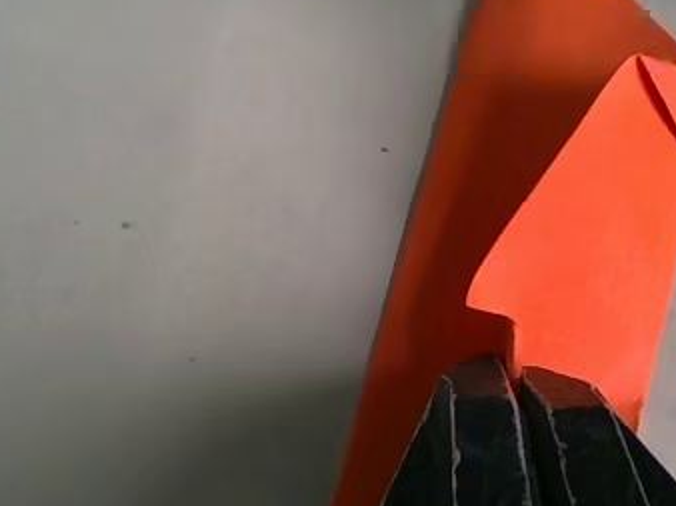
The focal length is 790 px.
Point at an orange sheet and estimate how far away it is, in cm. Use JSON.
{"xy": [545, 237], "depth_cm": 11.7}
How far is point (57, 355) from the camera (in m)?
0.084
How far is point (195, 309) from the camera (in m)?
0.092
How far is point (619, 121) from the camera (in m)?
0.125
